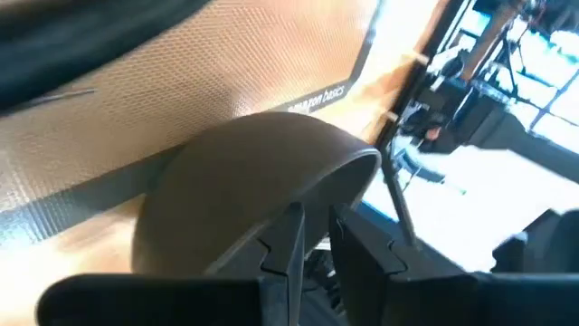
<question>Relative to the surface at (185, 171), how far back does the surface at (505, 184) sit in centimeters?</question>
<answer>307.2</answer>
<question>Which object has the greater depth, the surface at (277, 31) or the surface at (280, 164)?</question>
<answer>surface at (277, 31)</answer>
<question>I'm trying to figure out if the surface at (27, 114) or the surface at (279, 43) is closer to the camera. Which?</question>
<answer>surface at (27, 114)</answer>
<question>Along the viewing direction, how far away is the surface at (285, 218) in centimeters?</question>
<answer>8.9</answer>
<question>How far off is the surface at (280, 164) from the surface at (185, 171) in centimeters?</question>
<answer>4.5</answer>
